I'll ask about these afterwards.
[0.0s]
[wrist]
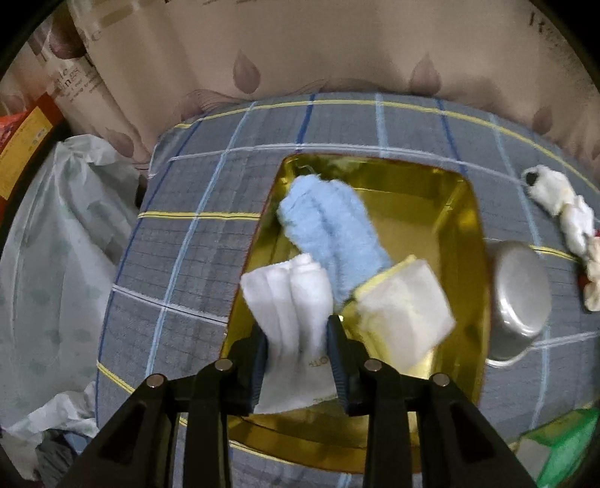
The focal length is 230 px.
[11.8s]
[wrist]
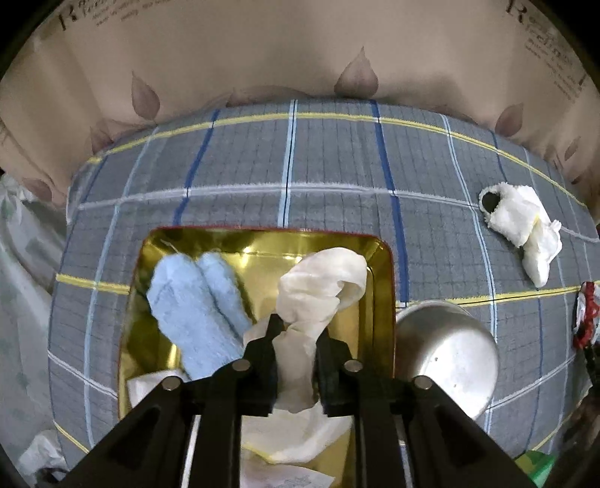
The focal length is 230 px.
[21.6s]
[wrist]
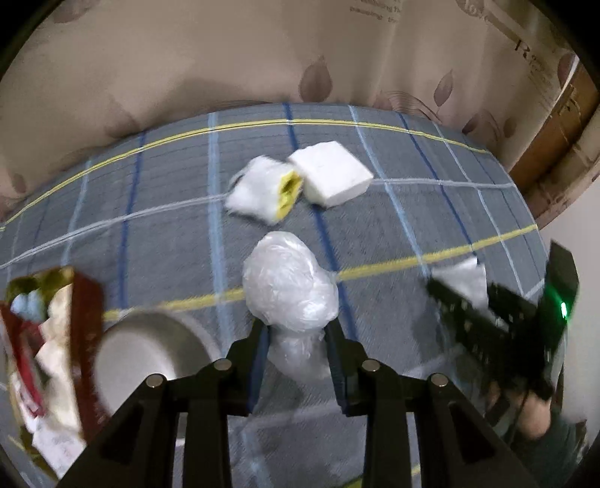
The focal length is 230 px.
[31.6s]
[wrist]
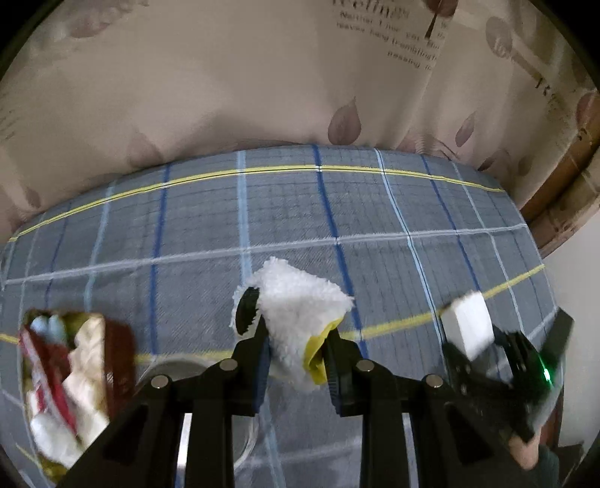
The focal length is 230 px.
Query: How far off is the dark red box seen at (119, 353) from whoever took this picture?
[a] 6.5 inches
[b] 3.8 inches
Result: a
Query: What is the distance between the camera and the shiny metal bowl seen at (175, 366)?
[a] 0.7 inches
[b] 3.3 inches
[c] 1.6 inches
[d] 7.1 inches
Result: d
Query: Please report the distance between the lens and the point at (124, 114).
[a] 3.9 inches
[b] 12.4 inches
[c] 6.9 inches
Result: c
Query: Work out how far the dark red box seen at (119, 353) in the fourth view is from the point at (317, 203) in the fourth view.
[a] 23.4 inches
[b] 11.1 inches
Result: b
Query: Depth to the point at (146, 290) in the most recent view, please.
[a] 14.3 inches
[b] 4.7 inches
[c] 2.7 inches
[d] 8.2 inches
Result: d
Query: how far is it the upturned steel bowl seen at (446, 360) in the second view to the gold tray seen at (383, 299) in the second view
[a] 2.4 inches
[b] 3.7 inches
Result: a
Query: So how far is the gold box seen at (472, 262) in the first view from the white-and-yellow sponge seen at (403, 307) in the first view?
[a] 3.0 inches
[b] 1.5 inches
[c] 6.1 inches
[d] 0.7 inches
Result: a
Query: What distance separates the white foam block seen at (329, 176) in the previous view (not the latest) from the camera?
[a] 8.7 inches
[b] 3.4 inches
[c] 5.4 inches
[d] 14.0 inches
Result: a
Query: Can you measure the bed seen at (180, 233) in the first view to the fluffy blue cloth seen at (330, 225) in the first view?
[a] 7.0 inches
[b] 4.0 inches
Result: a
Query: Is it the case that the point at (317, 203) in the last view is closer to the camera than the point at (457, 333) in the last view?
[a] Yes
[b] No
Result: b
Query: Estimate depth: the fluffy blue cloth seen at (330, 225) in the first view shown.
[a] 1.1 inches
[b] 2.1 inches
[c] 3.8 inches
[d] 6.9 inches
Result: d
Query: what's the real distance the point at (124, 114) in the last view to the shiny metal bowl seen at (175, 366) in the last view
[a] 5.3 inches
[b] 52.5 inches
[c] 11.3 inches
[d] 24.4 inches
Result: c
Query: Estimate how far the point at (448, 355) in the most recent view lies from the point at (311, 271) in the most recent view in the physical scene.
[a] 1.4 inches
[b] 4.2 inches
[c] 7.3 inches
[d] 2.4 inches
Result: c
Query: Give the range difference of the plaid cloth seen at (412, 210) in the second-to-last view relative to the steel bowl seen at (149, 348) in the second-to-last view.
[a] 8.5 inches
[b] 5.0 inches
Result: b
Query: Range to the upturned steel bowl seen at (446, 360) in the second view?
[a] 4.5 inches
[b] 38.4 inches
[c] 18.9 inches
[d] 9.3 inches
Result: a
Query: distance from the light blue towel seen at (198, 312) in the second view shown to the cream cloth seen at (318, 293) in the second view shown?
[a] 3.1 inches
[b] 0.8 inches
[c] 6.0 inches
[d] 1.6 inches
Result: a
